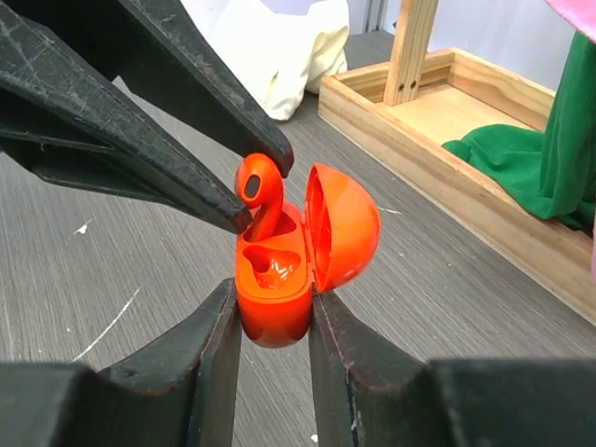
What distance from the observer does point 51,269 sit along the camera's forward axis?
36.6 cm

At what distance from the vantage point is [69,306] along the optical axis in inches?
13.32

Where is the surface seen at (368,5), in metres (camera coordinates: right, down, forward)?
(0.133, -0.414, 0.868)

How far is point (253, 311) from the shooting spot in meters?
0.114

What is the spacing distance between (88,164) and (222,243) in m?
0.263

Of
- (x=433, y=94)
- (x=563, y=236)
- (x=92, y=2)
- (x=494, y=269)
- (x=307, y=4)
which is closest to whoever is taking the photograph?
(x=92, y=2)

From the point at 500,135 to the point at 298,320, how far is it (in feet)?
1.605

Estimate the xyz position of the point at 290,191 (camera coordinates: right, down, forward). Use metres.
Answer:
(-0.008, -0.032, 0.464)

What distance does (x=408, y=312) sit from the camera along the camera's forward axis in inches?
13.99

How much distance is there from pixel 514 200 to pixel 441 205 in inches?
3.06

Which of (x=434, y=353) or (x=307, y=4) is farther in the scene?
(x=307, y=4)

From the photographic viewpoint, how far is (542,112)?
1.847 ft

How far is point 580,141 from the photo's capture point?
1.018ft

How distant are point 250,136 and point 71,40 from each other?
0.214 ft

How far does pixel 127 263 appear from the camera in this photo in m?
0.377

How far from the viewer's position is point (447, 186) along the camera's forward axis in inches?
17.23

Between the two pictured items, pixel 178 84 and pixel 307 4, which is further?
pixel 307 4

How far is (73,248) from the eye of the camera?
1.266 ft

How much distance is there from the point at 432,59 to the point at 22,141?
588mm

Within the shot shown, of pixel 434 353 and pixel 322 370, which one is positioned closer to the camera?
pixel 322 370

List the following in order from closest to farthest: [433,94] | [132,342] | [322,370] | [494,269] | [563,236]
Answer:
[322,370]
[132,342]
[563,236]
[494,269]
[433,94]

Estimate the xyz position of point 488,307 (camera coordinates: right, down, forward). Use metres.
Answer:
(0.153, 0.068, 0.363)
